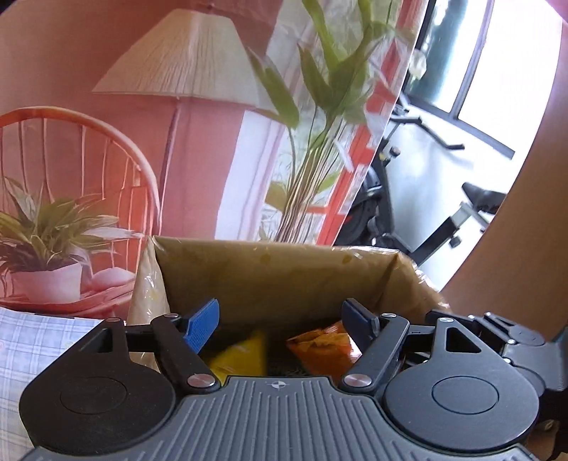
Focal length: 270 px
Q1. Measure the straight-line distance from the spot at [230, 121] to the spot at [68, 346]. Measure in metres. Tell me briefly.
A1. Somewhere around 0.409 m.

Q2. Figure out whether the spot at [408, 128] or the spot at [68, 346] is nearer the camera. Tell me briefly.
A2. The spot at [68, 346] is closer.

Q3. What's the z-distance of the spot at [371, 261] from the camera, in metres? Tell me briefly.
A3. About 0.295 m from the camera.

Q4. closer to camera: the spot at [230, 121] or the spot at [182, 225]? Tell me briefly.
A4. The spot at [230, 121] is the nearer one.

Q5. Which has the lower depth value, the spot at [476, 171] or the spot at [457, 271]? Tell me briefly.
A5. The spot at [457, 271], it seems.

